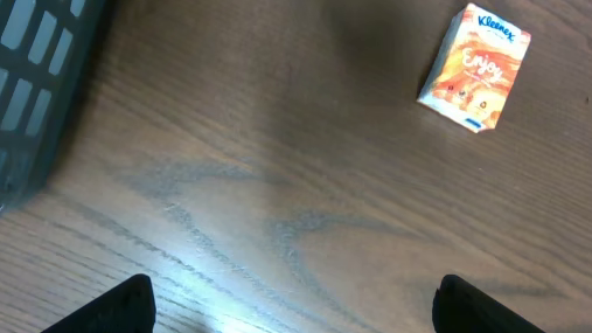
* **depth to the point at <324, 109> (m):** 0.272
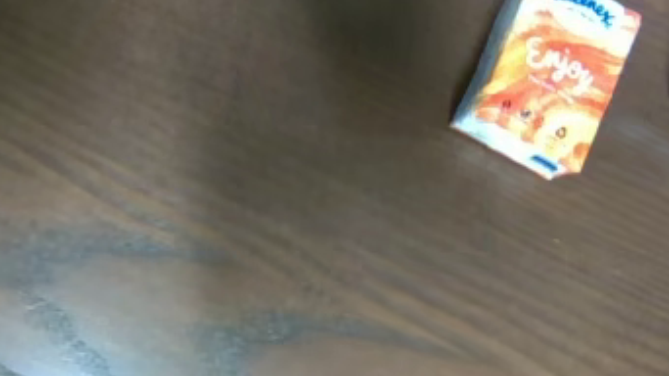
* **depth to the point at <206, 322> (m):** 0.255
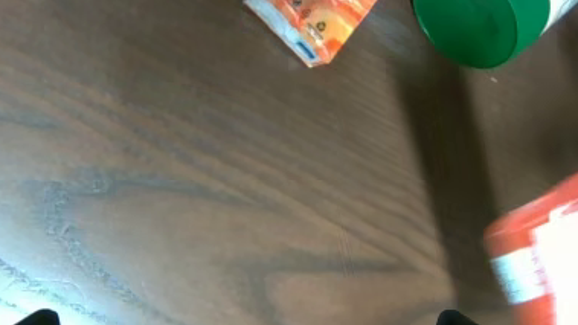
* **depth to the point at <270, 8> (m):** 0.242
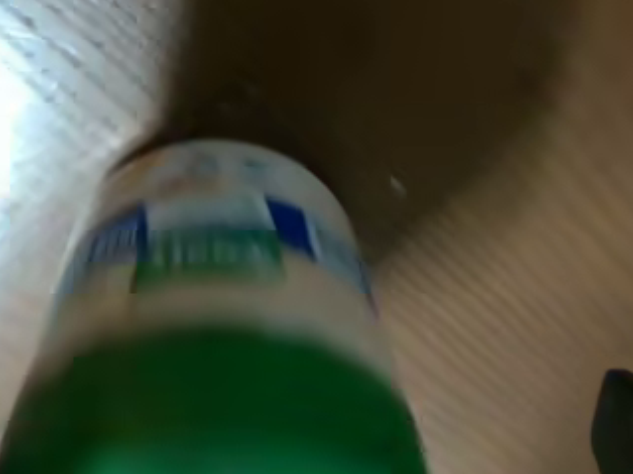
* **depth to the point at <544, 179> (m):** 0.155
